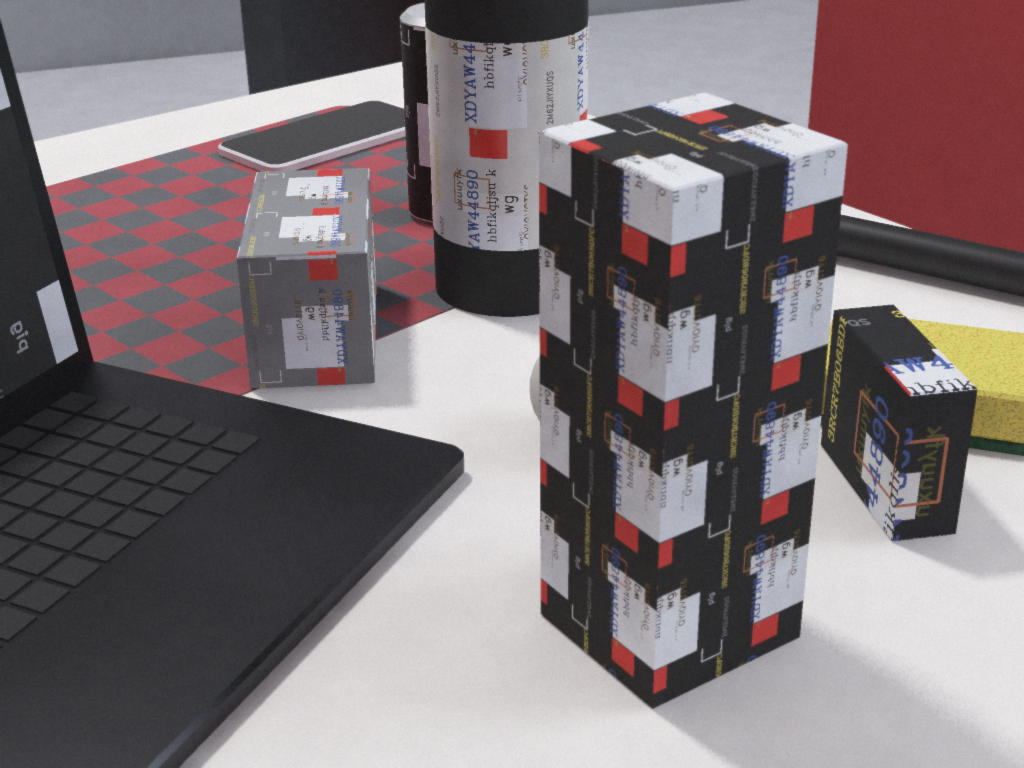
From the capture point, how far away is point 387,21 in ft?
7.34

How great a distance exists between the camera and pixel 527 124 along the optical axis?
0.79 m

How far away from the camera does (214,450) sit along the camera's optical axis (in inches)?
26.99

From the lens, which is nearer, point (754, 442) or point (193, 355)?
point (754, 442)

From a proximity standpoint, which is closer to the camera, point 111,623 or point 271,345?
point 111,623

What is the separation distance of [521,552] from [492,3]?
29.3 centimetres

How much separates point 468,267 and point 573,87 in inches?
4.54

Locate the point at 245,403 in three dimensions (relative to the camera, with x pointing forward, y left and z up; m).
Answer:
(0.725, 0.130, -0.009)

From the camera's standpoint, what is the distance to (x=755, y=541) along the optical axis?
53.7cm

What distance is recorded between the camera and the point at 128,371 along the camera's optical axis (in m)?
0.76

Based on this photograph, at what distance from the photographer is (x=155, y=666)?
54.6 centimetres

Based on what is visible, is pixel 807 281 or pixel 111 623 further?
pixel 111 623

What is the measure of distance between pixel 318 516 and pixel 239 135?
22.32 inches

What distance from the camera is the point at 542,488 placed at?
0.56m

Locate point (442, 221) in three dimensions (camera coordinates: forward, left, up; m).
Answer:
(0.833, 0.039, 0.091)

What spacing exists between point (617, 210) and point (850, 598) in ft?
0.71

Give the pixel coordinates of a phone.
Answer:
(318,138)

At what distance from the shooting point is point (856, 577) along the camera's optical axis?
0.61 m
